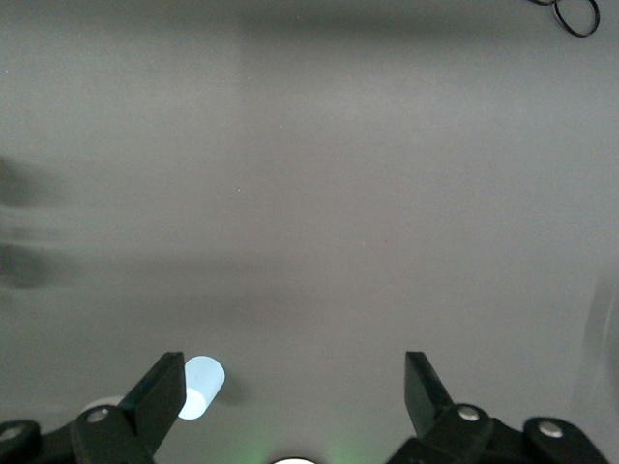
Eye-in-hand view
distance from camera to the point at x=169, y=145 ... 57.9 cm
spatial distance the point at x=188, y=31 to the point at x=547, y=264 ... 67.2 cm
the point at x=384, y=293 z-depth ... 62.8 cm
the point at x=439, y=164 vs the point at x=426, y=411 closest ... the point at x=426, y=411
measured depth of the point at x=188, y=31 ... 54.3 cm
the point at x=547, y=264 range from camera ... 61.4 cm
